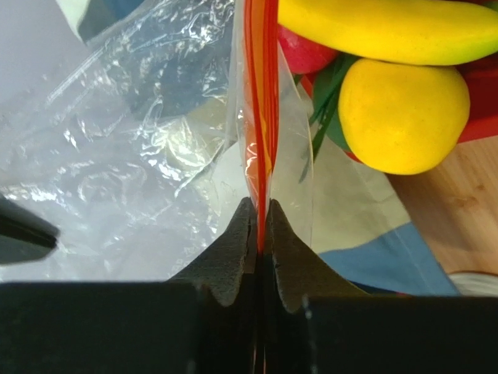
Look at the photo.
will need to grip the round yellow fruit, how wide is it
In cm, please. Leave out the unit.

7.5

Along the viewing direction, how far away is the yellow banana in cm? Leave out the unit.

21.6

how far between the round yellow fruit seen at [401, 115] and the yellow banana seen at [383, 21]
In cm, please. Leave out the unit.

5.2

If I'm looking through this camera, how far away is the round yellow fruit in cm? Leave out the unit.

22.2

